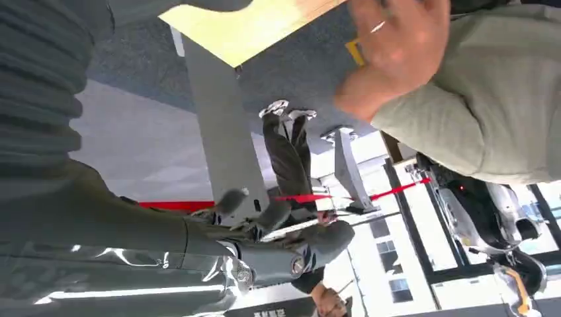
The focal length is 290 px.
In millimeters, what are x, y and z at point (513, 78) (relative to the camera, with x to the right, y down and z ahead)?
(465, -164, 568)

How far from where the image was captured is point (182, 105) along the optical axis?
2.041 metres

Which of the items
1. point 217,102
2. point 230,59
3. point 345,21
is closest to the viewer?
point 230,59

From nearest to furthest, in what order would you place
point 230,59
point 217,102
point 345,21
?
point 230,59 → point 217,102 → point 345,21

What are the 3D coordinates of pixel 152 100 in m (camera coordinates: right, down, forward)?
(-0.836, -0.390, 1.854)

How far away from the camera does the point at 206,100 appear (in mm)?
1217

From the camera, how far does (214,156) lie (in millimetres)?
1120

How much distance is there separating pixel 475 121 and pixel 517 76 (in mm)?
122

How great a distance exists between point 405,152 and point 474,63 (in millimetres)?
1727

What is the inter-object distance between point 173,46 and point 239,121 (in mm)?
624

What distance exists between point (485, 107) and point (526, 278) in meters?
1.206

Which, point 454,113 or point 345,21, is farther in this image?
point 345,21

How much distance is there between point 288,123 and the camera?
2.848 m

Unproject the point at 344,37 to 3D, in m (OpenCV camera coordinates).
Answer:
(0.403, -0.782, 1.815)

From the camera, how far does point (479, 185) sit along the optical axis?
1409mm

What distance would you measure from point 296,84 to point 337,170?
4.707ft

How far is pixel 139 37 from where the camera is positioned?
1.325 m

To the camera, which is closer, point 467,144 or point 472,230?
point 467,144

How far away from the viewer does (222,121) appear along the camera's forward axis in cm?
118.1

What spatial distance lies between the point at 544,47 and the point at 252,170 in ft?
2.894

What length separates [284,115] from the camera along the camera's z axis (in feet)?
8.931

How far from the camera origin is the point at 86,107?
5.545 feet

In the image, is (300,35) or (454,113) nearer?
(454,113)
